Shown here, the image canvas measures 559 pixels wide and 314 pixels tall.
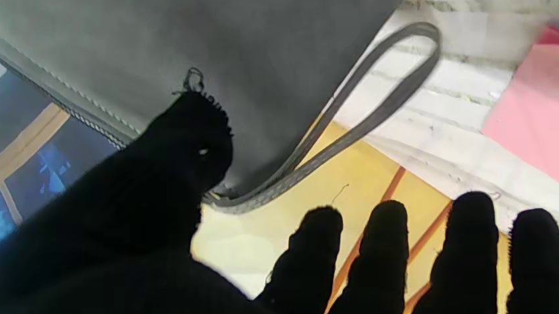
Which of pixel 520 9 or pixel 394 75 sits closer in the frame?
pixel 520 9

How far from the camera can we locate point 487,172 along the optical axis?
0.34 meters

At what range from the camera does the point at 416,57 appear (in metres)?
0.26

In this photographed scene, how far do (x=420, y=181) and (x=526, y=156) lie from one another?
270 mm

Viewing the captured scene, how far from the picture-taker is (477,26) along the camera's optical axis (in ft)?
0.64

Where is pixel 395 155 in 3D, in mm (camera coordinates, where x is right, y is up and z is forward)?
(174, 3, 522)

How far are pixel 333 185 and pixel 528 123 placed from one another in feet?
1.15

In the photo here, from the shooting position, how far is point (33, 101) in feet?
2.76

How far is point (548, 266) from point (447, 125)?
0.25 meters

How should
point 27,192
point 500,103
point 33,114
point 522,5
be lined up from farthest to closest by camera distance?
point 33,114 > point 27,192 > point 500,103 > point 522,5

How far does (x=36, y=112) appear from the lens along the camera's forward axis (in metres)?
0.82

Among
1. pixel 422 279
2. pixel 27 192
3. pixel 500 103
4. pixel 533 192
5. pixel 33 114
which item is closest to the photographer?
pixel 500 103

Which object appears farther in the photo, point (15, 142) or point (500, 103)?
point (15, 142)

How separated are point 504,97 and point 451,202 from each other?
0.32 meters

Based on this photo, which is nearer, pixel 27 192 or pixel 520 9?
pixel 520 9

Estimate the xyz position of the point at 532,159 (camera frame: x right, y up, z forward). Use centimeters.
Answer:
(20.1, -0.2, 26.1)

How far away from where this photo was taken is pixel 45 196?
0.70 meters

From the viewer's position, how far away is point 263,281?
508 millimetres

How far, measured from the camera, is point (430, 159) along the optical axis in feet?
1.43

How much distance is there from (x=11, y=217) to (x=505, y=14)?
0.80 metres

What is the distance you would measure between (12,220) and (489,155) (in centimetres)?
76.6

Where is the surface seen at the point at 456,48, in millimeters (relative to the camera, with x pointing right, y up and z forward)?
(117, 73, 224)

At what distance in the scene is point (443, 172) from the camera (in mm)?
435
